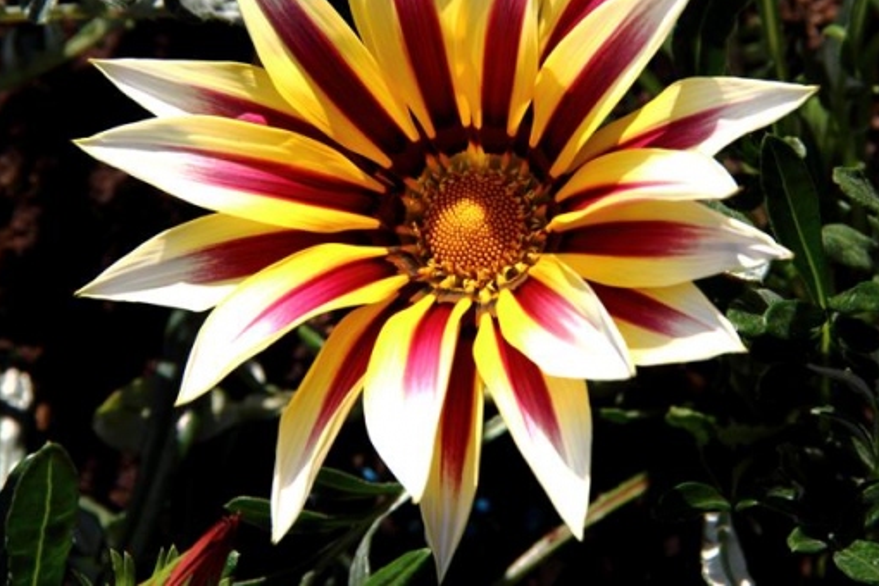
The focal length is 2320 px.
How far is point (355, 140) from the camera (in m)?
0.293
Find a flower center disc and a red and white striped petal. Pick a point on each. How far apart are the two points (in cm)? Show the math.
Flower center disc: pixel (474, 224), depth ≈ 30.5 cm
Red and white striped petal: pixel (243, 171), depth ≈ 28.0 cm
Gap in the image plane ≈ 2.9 cm
Depth gap = 30.5 - 28.0 = 2.5 cm
Distance = √(gap in the image plane² + depth gap²) = √(2.9² + 2.5²) = 3.8 cm
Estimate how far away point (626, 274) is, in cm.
26.7
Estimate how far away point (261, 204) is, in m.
0.278
